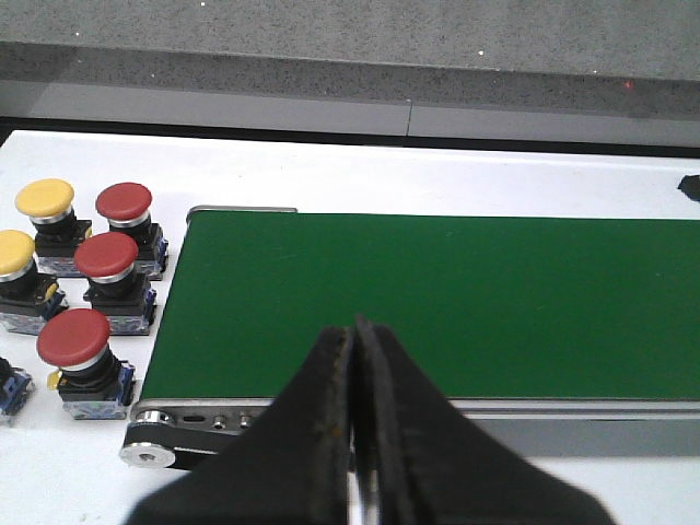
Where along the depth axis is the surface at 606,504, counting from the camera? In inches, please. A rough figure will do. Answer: 12 in.
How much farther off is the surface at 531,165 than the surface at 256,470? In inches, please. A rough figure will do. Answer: 20 in.
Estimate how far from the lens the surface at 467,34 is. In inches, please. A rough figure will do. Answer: 22 in.
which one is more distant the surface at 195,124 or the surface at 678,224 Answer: The surface at 195,124.
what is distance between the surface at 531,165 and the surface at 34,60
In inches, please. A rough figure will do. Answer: 20 in.
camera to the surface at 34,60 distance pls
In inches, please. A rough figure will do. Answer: 20 in.
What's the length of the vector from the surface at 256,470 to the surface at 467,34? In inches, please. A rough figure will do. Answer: 23 in.
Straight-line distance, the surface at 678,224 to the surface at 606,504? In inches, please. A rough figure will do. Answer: 8 in.
